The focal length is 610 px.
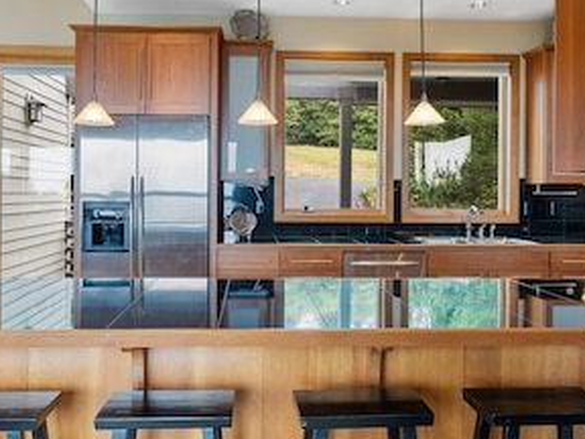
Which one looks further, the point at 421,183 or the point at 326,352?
the point at 421,183

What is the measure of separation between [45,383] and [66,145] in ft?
17.3

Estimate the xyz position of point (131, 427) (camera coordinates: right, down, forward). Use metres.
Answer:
(-0.43, 0.54, 1.62)

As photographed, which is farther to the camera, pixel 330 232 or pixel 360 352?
pixel 330 232

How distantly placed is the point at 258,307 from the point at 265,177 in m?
2.70

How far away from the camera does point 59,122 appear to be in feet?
21.5

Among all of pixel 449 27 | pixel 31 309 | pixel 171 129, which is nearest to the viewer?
pixel 31 309

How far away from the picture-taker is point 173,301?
6.73 feet

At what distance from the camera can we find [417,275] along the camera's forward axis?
168 inches

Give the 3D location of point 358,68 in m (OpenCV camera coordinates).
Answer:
(0.53, -1.24, 4.93)

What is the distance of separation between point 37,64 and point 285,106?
201cm

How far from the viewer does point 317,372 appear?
80.1 inches

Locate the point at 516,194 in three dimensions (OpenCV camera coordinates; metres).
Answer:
(1.81, -0.22, 5.00)

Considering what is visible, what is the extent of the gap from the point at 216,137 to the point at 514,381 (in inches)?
105

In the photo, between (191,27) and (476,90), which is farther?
(476,90)

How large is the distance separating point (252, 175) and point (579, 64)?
2712mm

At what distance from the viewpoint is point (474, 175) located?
504 centimetres

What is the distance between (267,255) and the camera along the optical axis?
4.24 meters

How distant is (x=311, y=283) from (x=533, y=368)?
860 mm

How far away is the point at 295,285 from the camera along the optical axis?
7.99ft

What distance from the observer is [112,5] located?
14.6 feet

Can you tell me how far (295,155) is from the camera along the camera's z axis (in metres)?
4.92

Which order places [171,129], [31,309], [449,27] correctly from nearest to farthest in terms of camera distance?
[31,309] → [171,129] → [449,27]
